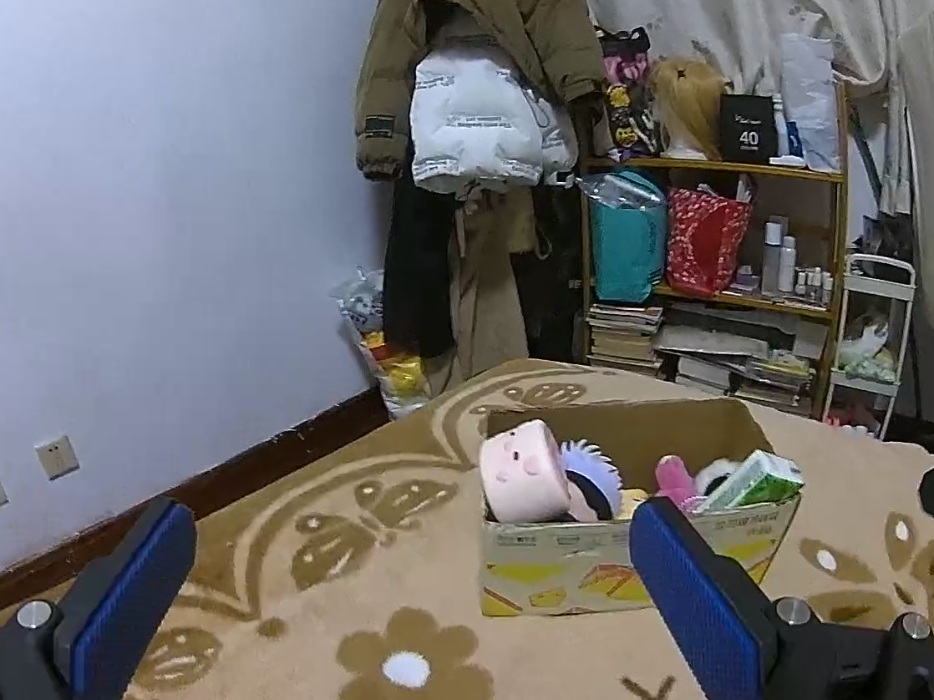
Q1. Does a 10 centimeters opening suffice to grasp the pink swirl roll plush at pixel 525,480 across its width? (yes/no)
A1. yes

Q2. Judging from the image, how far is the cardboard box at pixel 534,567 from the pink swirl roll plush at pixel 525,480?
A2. Around 6.8 centimeters, point to point.

